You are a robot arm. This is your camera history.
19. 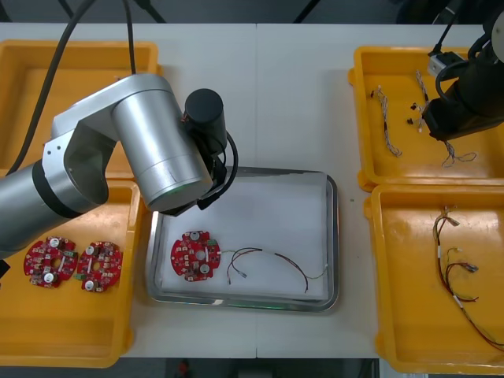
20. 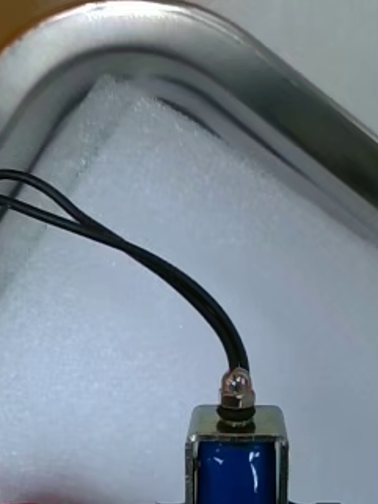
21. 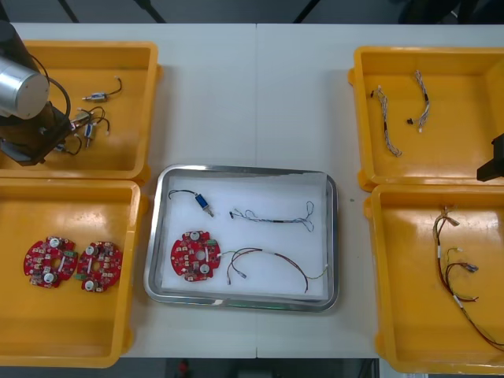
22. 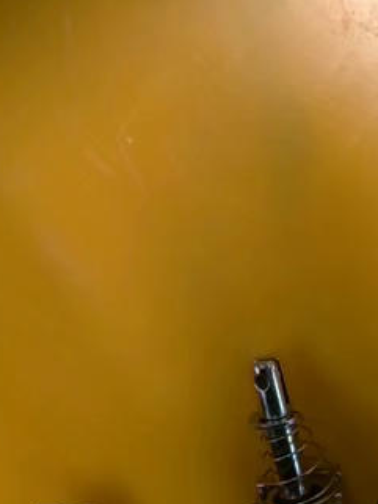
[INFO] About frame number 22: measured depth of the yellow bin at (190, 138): 10.1 centimeters.
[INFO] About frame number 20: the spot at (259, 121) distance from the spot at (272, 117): 0.3 centimeters.
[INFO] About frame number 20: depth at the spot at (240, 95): 12.4 centimeters.
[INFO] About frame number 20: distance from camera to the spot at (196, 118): 15.1 centimeters.
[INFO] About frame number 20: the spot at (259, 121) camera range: 12.7 centimeters.
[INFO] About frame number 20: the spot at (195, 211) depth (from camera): 15.9 centimeters.
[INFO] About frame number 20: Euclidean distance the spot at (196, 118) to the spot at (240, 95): 2.9 centimeters.
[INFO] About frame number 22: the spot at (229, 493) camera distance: 11.1 centimeters.
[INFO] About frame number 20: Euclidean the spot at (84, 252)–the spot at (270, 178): 5.2 centimeters.
